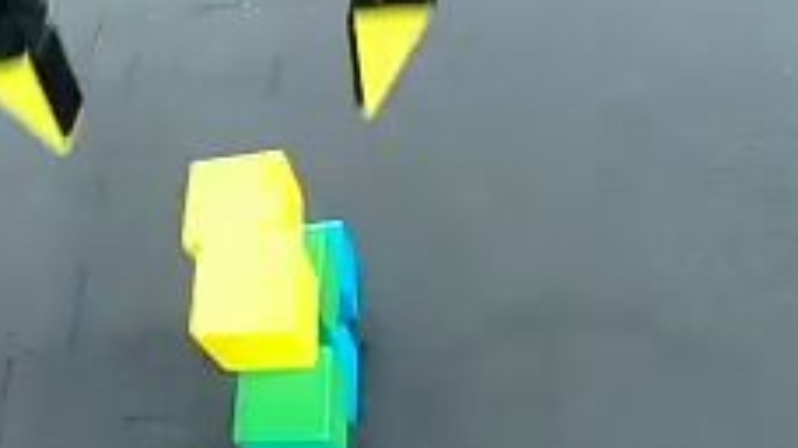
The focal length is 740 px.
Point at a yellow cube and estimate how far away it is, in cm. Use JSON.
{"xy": [243, 190], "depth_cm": 21.9}
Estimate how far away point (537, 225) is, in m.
0.305
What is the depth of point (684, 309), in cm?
28.1
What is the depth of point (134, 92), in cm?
36.2
